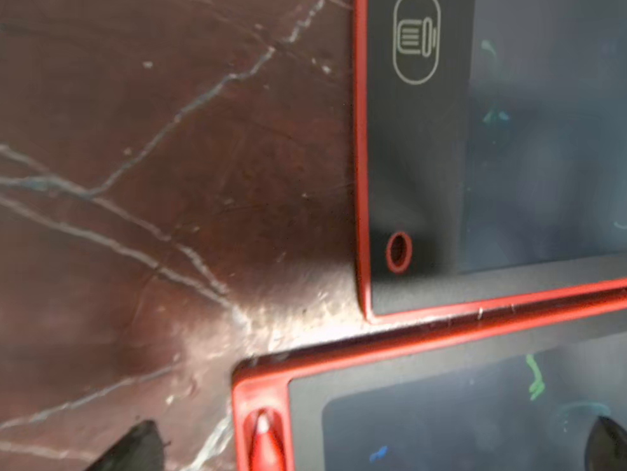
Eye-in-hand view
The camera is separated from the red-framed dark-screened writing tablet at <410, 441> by 13.6 cm.
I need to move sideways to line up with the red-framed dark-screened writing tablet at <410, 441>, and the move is 1.2 cm to the right.
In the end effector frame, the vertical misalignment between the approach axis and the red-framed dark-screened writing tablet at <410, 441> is 3.9 cm down.
